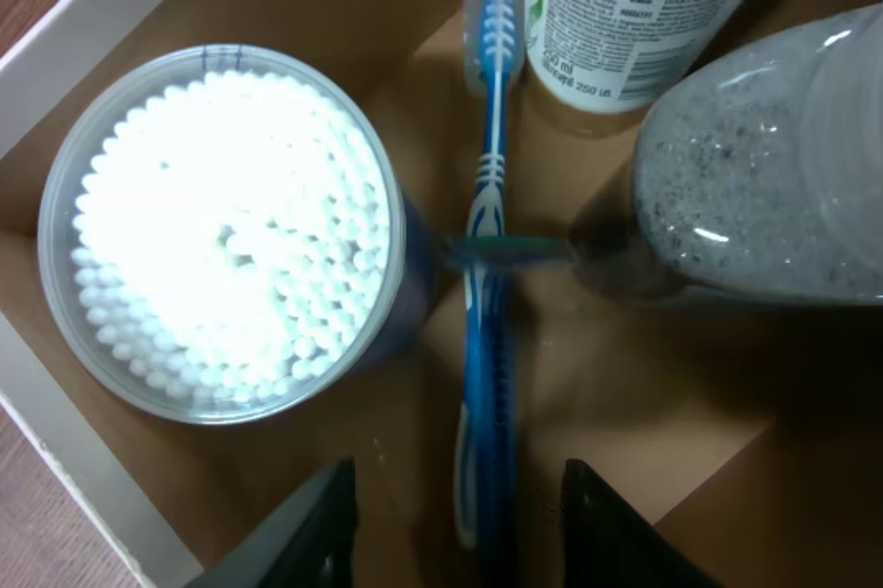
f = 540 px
Input: How much left-right adjustment before the fingers are lined up with the container seen at (56, 230)? Answer in centimetres. Tell me briefly.
Output: Probably 8.9 centimetres to the left.
Input: How much left-right adjustment before the fingers are lined up with the toothbrush seen at (484, 473)? Answer in centimetres. Tell me briefly.
Output: Probably 0.8 centimetres to the right.
Input: How far in front of the end effector tip, along its axis, is the container seen at (56, 230)? Answer in centimetres. Tell me briefly.
Output: 4.0 centimetres along the approach axis.
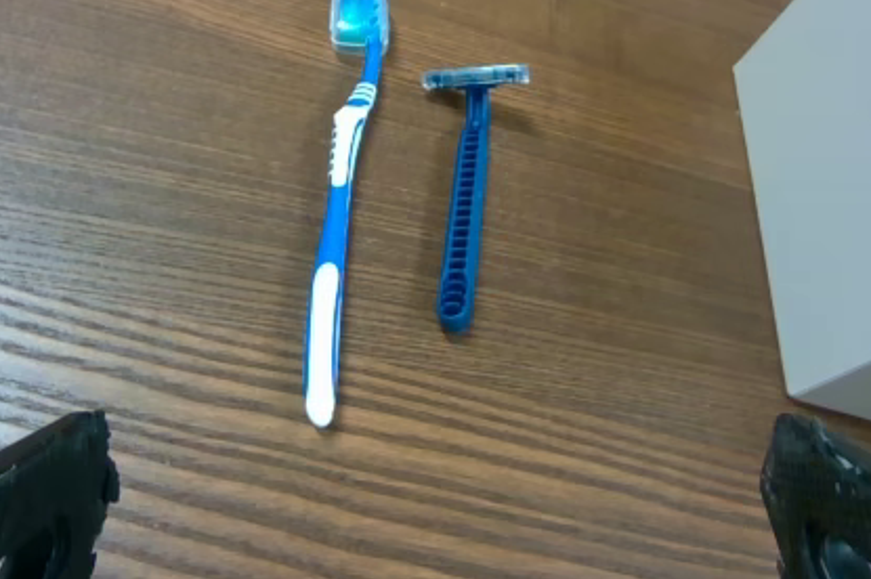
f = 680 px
Input: How much left-right adjustment before the fingers are lined up with the blue disposable razor seen at (475, 80)? Answer in centimetres. Tell me briefly.
Output: Probably 1.3 centimetres to the right.
Input: How much left-right adjustment before the fingers are lined up with the blue-and-white toothbrush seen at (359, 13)? Answer in centimetres. Tell me briefly.
Output: Probably 3.4 centimetres to the left.
Input: How far in front of the end effector tip, along its axis, is the blue-and-white toothbrush? Answer in centimetres. Tell me briefly.
Output: 21.8 centimetres along the approach axis.
